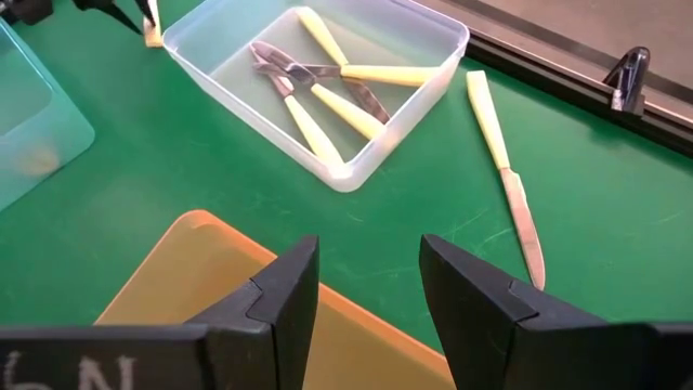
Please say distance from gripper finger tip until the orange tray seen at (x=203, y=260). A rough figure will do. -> 25 cm
